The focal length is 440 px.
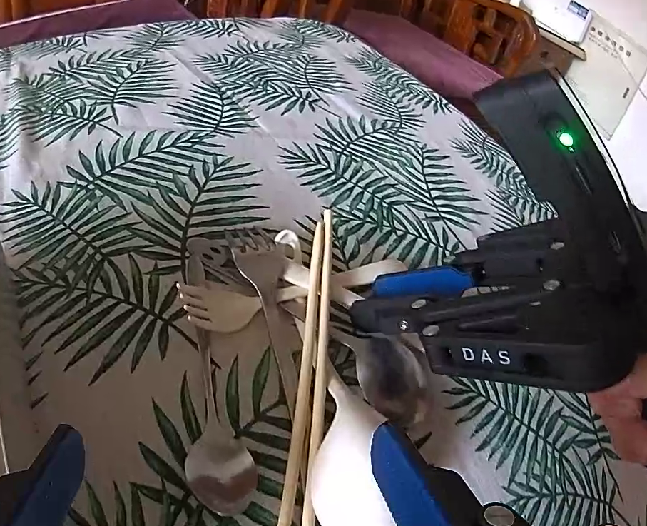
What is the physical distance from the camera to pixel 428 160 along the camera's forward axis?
0.394 meters

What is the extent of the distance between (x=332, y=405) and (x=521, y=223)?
272mm

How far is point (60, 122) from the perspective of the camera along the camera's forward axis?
0.300 metres

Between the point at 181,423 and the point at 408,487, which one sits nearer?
the point at 408,487

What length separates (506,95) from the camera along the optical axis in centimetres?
11.9

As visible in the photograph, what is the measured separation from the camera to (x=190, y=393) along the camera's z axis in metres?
0.184

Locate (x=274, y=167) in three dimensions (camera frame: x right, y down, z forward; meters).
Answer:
(-0.035, -0.071, 0.319)

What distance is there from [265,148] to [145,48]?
0.798 feet

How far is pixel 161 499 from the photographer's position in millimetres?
148

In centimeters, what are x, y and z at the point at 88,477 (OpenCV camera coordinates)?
(-9.3, 8.7, 14.3)

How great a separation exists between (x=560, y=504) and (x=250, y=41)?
22.26 inches

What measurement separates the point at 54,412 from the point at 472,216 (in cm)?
32.9

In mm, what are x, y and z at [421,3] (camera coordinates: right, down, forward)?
(386, -904, 1328)

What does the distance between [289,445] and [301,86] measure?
0.370 m

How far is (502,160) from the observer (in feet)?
1.510

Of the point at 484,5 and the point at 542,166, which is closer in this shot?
the point at 542,166

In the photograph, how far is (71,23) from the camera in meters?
0.746

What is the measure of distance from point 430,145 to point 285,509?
1.189 feet

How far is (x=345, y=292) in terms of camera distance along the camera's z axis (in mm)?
242

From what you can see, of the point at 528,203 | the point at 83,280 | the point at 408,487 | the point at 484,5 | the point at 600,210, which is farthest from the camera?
the point at 484,5

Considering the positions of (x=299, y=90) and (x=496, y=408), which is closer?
(x=496, y=408)

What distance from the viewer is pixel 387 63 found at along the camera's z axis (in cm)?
57.8

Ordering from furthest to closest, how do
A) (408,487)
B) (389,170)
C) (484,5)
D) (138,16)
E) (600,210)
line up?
(484,5) > (138,16) > (389,170) > (600,210) > (408,487)
